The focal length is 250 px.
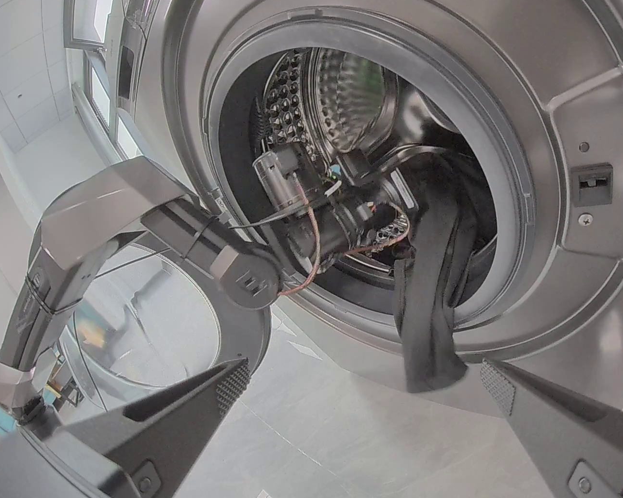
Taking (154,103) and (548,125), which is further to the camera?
(154,103)

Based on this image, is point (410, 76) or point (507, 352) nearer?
point (410, 76)

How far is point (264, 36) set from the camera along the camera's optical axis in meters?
0.127

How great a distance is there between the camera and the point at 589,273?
0.313ft

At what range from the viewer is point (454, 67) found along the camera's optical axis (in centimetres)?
8.4

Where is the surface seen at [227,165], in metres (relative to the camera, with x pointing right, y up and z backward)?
(-0.098, 0.094, -0.275)

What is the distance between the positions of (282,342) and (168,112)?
2.641 ft

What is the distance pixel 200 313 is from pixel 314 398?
1.408 feet

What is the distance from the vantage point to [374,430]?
467 millimetres

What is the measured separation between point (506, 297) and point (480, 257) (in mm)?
72

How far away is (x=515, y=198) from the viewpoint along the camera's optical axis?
10.5 cm

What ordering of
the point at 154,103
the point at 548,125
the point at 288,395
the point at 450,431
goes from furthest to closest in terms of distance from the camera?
the point at 288,395 → the point at 450,431 → the point at 154,103 → the point at 548,125

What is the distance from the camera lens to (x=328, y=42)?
0.355 ft

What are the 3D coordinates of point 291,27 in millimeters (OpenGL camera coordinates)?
(-17, 125, -113)

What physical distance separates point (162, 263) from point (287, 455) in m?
0.540

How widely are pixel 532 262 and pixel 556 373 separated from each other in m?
0.166

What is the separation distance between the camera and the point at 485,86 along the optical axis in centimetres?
8.2

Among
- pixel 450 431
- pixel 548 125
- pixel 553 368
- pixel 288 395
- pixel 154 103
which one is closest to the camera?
pixel 548 125

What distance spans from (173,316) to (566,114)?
447 millimetres

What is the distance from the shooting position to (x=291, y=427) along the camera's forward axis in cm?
59.0

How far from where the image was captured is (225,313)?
1.273 feet

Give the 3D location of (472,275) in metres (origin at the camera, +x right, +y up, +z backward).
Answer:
(0.154, -0.028, -0.210)

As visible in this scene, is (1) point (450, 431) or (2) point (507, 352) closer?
(2) point (507, 352)
